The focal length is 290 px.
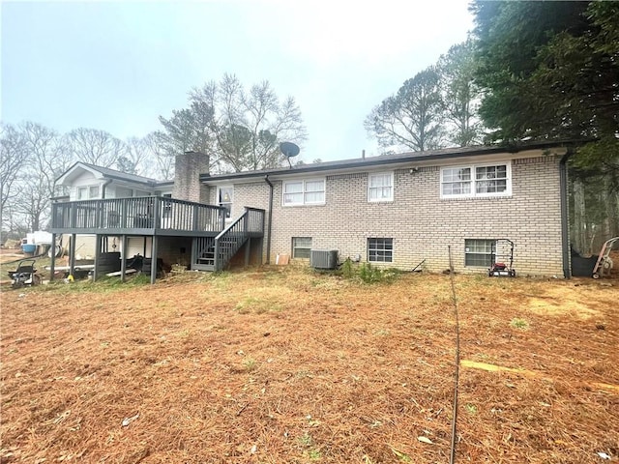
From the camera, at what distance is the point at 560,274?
7.84m

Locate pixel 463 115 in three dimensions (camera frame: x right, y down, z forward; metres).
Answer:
(9.45, -7.14, 17.75)

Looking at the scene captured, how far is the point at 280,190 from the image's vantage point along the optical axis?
12422 millimetres

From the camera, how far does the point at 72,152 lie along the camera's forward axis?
27281 mm

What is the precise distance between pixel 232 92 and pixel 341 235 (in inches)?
697

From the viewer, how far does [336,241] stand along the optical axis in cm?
1102

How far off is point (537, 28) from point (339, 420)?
24.5 ft

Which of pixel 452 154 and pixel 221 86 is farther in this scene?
pixel 221 86

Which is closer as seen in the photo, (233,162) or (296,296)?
(296,296)

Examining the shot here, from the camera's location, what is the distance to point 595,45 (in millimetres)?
4422

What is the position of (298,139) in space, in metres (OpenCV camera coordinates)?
(-0.91, -7.56, 23.72)

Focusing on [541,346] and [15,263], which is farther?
[15,263]

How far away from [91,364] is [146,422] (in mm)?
1590

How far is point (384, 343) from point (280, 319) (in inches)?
70.3

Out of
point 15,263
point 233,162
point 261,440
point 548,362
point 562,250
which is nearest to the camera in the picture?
point 261,440

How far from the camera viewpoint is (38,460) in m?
1.88

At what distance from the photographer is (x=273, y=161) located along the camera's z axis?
74.1 ft

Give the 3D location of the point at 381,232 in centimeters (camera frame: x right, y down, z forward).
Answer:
(256, 2, 1030)

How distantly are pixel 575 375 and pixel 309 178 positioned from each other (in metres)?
10.1

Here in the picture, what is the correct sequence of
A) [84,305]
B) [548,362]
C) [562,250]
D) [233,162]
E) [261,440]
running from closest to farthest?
[261,440] → [548,362] → [84,305] → [562,250] → [233,162]

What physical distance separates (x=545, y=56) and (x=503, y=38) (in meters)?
1.13

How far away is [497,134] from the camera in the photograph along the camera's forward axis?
22.6 ft

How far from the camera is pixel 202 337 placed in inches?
155
